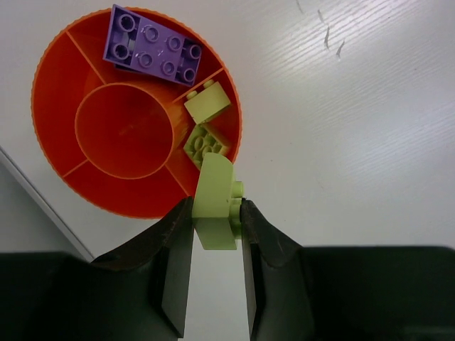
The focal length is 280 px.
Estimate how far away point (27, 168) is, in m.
0.31
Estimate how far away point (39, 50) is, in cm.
26.6
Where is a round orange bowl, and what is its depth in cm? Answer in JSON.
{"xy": [114, 127], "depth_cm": 21.6}
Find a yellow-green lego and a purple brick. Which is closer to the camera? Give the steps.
Yellow-green lego: at (218, 195), depth: about 14.5 cm
Purple brick: at (141, 45), depth: about 17.2 cm
Compare the depths: 14.5 < 17.2
Closer: yellow-green lego
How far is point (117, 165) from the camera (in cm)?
19.3
